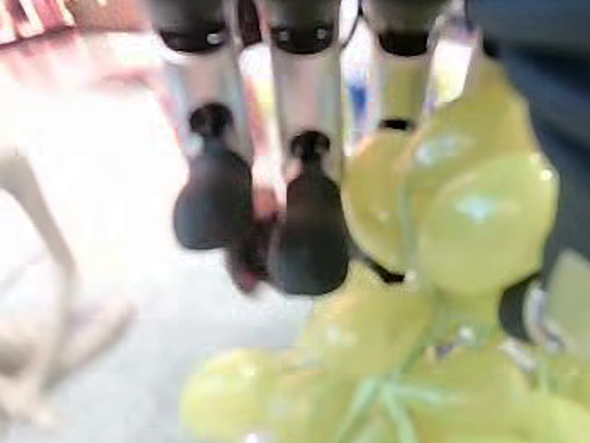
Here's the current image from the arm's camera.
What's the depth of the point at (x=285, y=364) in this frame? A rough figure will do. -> Approx. 145 mm.
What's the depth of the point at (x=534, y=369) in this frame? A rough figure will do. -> Approx. 117 mm.
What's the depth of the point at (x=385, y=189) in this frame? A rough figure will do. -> Approx. 133 mm.
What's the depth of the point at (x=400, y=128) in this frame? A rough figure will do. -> Approx. 135 mm.
